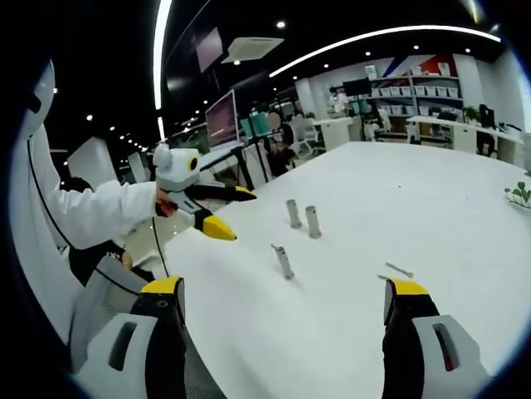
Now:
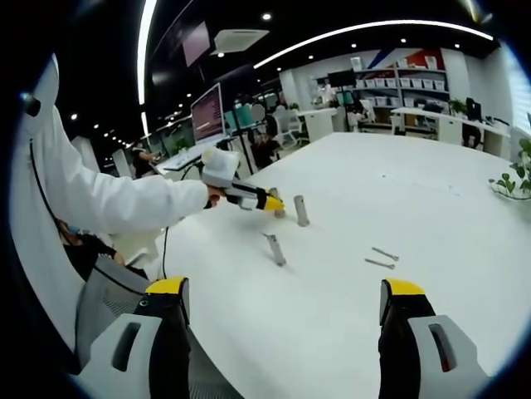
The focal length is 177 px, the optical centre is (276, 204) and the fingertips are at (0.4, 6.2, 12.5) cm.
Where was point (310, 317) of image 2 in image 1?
[315, 333]
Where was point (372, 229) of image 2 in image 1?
[385, 243]
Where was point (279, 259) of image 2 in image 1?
[287, 272]
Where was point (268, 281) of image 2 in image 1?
[274, 294]
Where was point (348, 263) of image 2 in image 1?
[359, 278]
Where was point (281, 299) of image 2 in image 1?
[286, 314]
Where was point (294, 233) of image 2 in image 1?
[305, 245]
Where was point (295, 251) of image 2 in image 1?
[305, 264]
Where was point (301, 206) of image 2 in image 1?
[313, 217]
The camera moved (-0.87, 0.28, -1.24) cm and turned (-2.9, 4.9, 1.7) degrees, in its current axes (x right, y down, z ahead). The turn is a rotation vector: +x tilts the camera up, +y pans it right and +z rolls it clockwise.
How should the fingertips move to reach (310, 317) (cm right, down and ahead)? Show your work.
In image 1: (315, 333)
Lens distortion: too large to triangulate
Estimated depth ≈ 19.8 cm
Right of the camera ≈ 4.6 cm
Down from the camera ≈ 15.0 cm
From the fingertips = (right, down, depth) - fingertips = (4.6, 15.0, 19.8) - (0.4, 6.2, 12.5) = (4.2, 8.8, 7.3) cm
Is that point where the fingertips would close? no
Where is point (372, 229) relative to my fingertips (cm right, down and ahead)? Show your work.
In image 1: (385, 243)
Lens distortion: too large to triangulate
Estimated depth ≈ 30.1 cm
Right of the camera ≈ 18.3 cm
Down from the camera ≈ 4.9 cm
From the fingertips = (right, down, depth) - fingertips = (18.3, 4.9, 30.1) - (0.4, 6.2, 12.5) = (17.9, -1.3, 17.6) cm
Is that point where the fingertips would close? no
